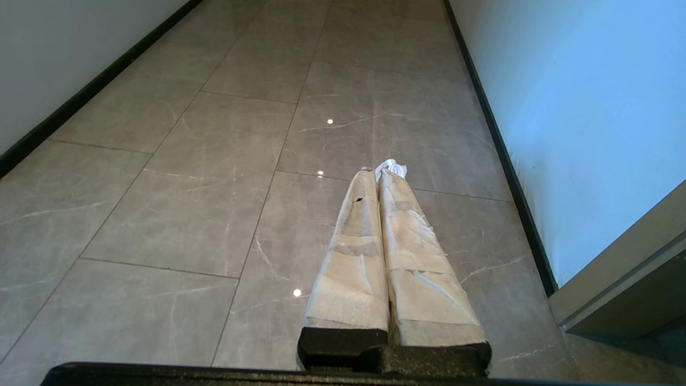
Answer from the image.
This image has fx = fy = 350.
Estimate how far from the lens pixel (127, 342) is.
about 740 millimetres

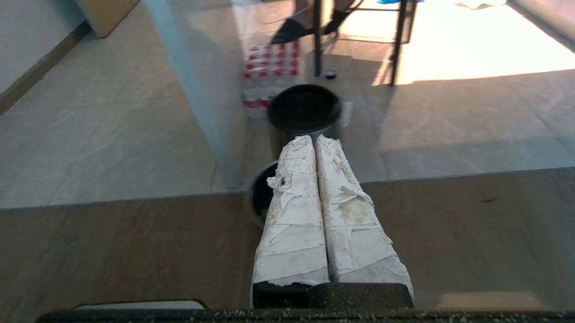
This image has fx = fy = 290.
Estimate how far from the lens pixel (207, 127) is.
about 805 millimetres

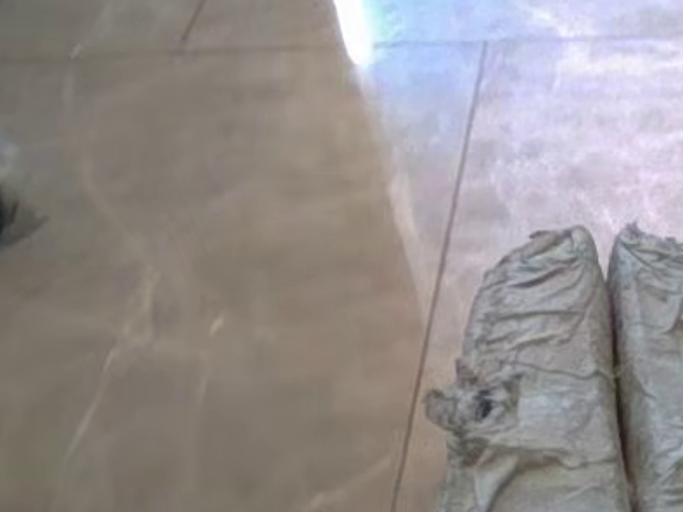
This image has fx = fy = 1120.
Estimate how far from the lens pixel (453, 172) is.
about 1228 millimetres

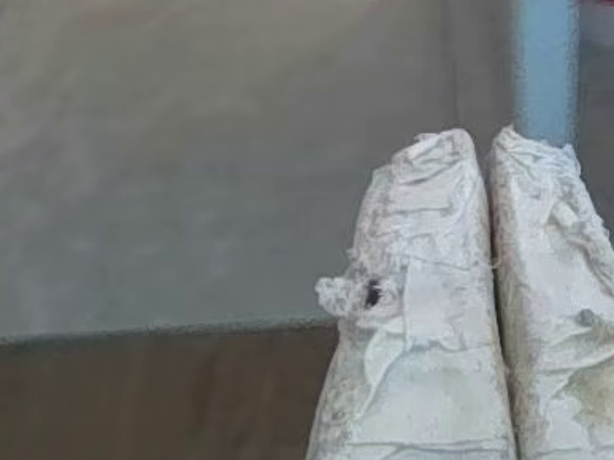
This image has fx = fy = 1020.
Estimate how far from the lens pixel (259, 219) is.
about 1097 millimetres

